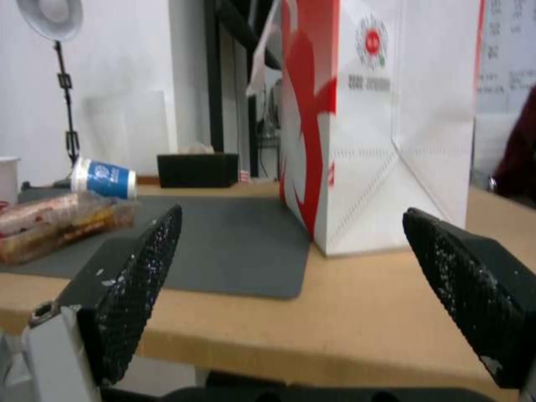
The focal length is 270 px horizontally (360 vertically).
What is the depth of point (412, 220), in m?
0.110
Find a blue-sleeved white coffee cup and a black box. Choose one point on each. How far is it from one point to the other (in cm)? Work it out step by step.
Blue-sleeved white coffee cup: pixel (110, 180), depth ≈ 60.7 cm
Black box: pixel (204, 169), depth ≈ 80.3 cm
Offset in the image plane ≈ 16.7 cm
Depth offset = 80.3 − 60.7 = 19.6 cm
Straight-line distance = √(offset in the image plane² + depth offset²) = √(16.7² + 19.6²) = 25.7 cm
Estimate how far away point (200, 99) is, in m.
1.069
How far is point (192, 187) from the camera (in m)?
0.829
